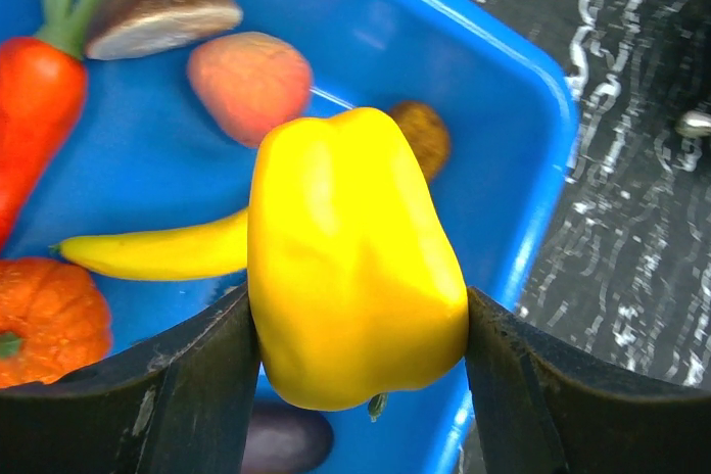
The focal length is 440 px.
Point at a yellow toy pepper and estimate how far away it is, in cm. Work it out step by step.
Position in the image: (352, 255)
Edge pixels: (318, 119), (380, 393)
Span in pixels = sqrt((380 - 318)^2 + (393 - 119)^2) = 281 px
Actual span ≈ 7.8 cm
Distance = focal length * actual span / span in pixels = 440 * 7.8 / 281 = 12.2 cm
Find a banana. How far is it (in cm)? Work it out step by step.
Position in the image: (158, 253)
Edge pixels: (153, 231), (161, 280)
Span in pixels = sqrt((161 - 153)^2 + (280 - 231)^2) = 50 px
Actual span ≈ 2.9 cm
Distance = focal length * actual span / span in pixels = 440 * 2.9 / 50 = 25.5 cm
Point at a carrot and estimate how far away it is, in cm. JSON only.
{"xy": [15, 129], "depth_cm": 21.7}
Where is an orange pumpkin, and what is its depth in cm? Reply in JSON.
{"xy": [20, 317], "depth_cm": 21.6}
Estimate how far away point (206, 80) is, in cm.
23.3
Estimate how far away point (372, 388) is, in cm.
11.8
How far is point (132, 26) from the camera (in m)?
0.195
